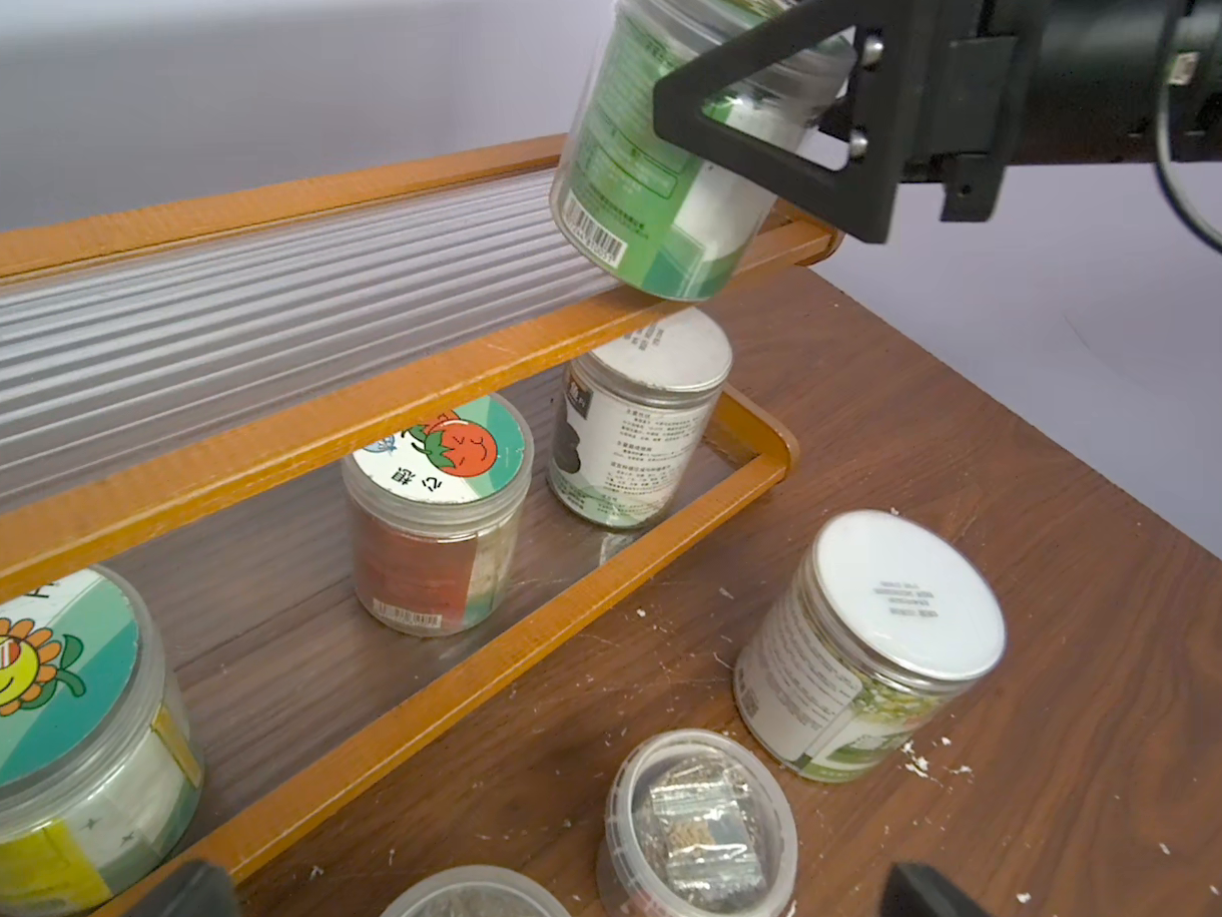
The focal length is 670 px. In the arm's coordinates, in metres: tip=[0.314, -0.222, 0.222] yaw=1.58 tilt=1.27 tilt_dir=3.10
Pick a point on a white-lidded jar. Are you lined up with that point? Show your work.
White-lidded jar: at (642, 388)
Spot straight below the gripper: below the picture
Error right in the picture ~ 0.061 m
Error up in the picture ~ 0.234 m
Picture right, in the arm's axes = (cos(yaw), sin(yaw)) = (cos(1.58), sin(1.58)) = (-0.009, 1.000)
Picture up, in the arm's axes = (-sin(yaw), cos(yaw)) = (-1.000, -0.009)
Move = error right * picture right + error up * picture up = 0.061 * (-0.009, 1.000) + 0.234 * (-1.000, -0.009) = (-0.235, 0.059) m
New position = tip + move = (0.314, -0.222) + (-0.235, 0.059) = (0.079, -0.163) m
Distance to move = sqrt((-0.235)**2 + 0.059**2) = 0.242 m
Lined up (within 0.02 m)? 0.242 >= 0.02, so no
